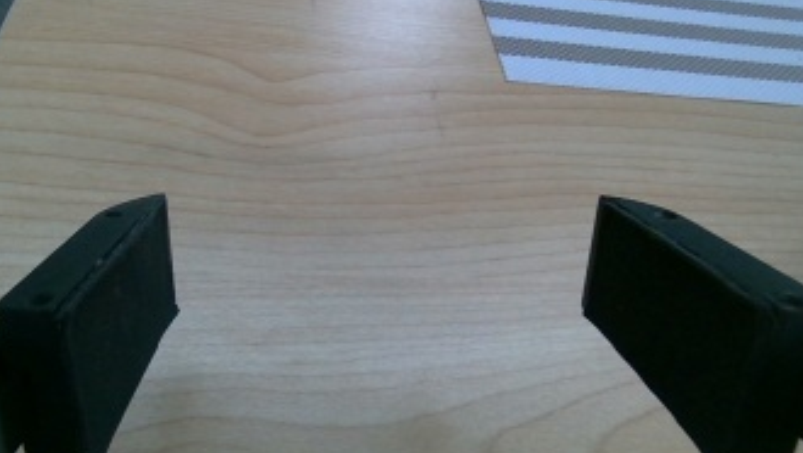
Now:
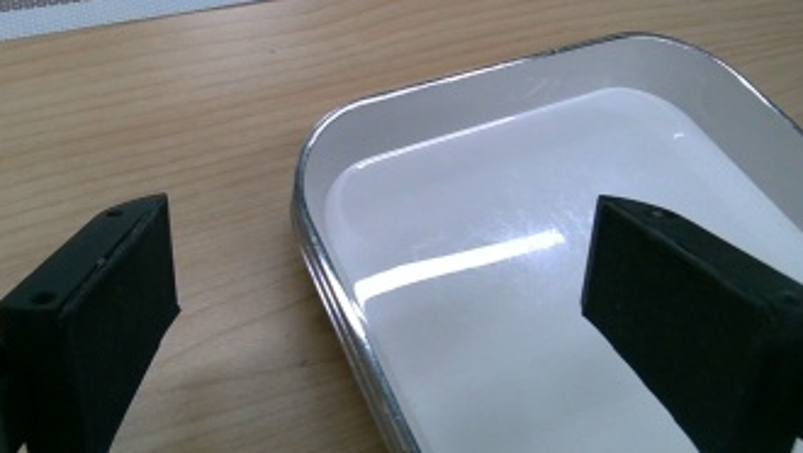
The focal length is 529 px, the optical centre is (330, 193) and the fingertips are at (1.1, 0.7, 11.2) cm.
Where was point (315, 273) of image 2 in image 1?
out of view
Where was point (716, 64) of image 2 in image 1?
out of view
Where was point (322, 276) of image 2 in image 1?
out of view
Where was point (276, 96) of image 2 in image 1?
[791, 201]
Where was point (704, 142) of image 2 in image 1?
out of view
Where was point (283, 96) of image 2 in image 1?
[798, 203]
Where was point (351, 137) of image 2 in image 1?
out of view
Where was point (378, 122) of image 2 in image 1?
out of view
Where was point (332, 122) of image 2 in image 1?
out of view
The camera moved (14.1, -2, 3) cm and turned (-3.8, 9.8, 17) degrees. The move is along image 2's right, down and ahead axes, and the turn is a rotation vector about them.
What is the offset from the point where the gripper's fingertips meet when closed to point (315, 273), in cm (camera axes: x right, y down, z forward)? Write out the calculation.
In image 1: out of view, so can't triangulate
Estimated depth ≈ 12.3 cm
Right of the camera = (x − centre x) × depth / focal length = (315 − 330) × 12.3 / 529 = -0.3 cm
Down from the camera = (y − centre y) × depth / focal length = (273 − 193) × 12.3 / 529 = 1.9 cm
From the fingertips = (right, down, depth) − fingertips = (-0.3, 1.9, 12.3) − (1.1, 0.7, 11.2) = (-1.4, 1.2, 1.1) cm
If I closed now, would that point be between the fingertips? maybe
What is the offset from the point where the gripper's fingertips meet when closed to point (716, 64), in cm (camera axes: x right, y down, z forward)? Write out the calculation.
In image 1: out of view, so can't triangulate
Estimated depth ≈ 16.6 cm
Right of the camera ≈ 12.3 cm
Down from the camera ≈ -4.1 cm
From the fingertips = (right, down, depth) − fingertips = (12.3, -4.1, 16.6) − (1.1, 0.7, 11.2) = (11.2, -4.8, 5.4) cm
If I closed now, would that point be between the fingertips? no
